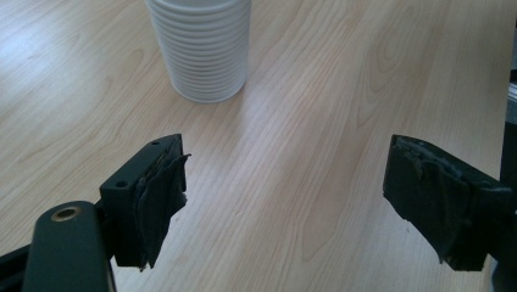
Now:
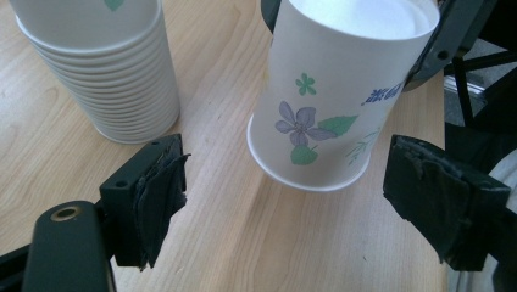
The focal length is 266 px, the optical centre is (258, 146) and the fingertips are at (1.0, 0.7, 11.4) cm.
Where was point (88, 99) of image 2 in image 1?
[174, 52]
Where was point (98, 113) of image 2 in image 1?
[179, 68]
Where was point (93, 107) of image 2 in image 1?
[176, 61]
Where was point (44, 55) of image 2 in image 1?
[149, 6]
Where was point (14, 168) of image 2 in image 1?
[107, 112]
